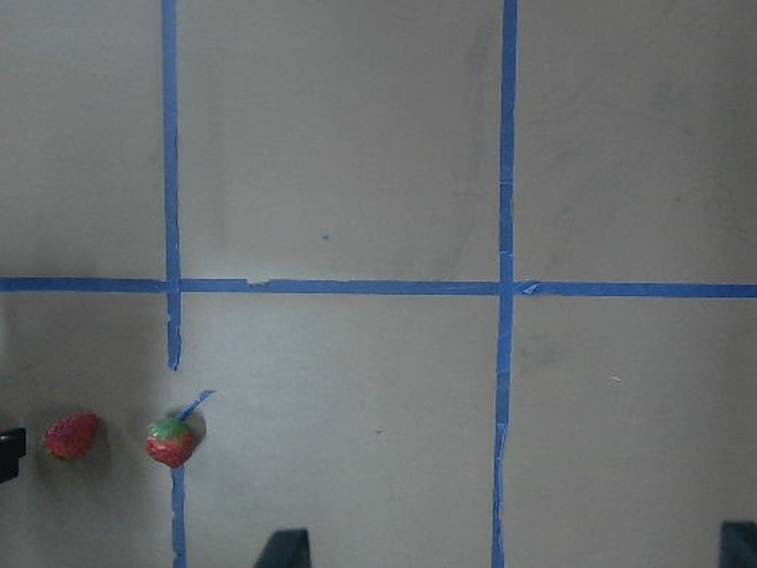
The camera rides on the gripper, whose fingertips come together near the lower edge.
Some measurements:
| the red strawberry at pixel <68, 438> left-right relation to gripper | left |
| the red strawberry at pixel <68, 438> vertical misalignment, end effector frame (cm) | 7.3 down |
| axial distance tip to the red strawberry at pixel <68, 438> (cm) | 30.5 |
